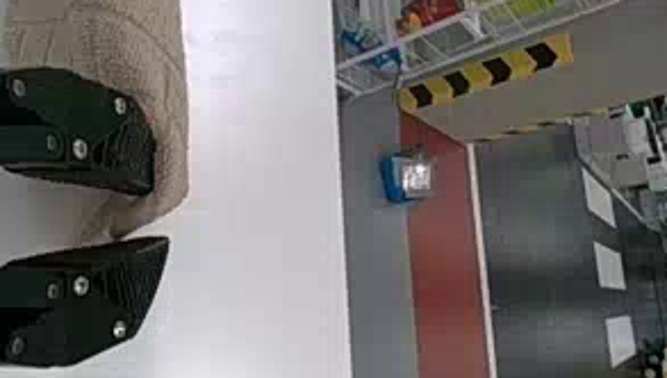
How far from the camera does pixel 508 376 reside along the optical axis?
304.5cm

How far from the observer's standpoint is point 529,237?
12.794ft

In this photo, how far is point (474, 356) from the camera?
2.692m

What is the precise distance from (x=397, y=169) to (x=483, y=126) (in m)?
0.840

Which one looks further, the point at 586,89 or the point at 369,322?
the point at 586,89

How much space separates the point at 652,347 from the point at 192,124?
32.455 feet

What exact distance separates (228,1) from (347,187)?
60.52 inches

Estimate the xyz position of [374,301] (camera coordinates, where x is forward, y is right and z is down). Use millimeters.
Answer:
(2008, 168, 464)

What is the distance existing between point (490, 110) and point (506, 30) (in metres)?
0.959

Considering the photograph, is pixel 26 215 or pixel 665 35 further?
pixel 665 35

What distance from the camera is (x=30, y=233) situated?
0.995 ft

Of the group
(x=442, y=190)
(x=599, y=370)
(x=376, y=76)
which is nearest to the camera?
(x=376, y=76)

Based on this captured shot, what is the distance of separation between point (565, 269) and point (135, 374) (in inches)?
193.62

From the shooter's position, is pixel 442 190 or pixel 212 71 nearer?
pixel 212 71

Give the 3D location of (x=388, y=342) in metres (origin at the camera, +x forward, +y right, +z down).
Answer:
(2.033, 0.228, 0.643)

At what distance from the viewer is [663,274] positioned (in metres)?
10.984

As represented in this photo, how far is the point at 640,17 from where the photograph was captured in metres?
1.824

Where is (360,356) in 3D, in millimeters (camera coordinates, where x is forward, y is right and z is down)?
(1864, 105, 643)

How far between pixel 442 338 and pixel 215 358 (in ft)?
7.361

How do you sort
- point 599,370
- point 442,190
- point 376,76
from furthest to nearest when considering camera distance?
point 599,370
point 442,190
point 376,76

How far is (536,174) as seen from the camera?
4.402 meters

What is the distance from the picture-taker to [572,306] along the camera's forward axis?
457.4 cm

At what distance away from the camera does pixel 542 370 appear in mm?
3566
